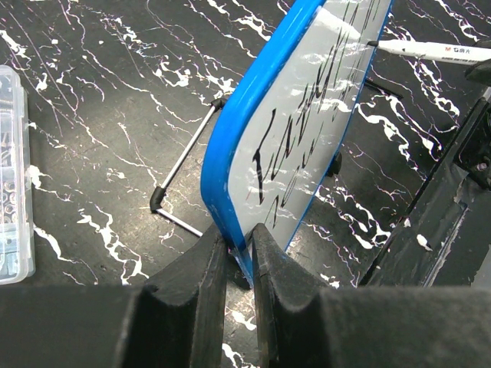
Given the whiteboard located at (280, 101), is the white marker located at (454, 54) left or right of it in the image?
right

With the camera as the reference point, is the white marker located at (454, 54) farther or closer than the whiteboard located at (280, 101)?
farther

